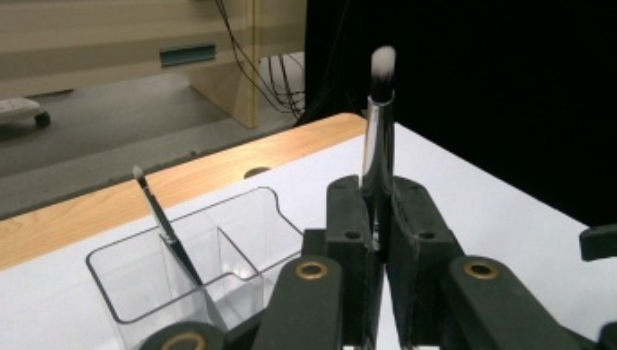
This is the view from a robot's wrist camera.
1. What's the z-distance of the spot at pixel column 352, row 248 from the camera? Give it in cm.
7.8
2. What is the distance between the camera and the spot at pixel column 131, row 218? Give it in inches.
17.1
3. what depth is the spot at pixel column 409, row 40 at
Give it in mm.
1351
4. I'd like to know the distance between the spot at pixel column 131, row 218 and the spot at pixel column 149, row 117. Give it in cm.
153.7
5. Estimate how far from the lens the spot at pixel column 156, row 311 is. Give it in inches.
8.2
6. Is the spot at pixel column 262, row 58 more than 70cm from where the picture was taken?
Yes.
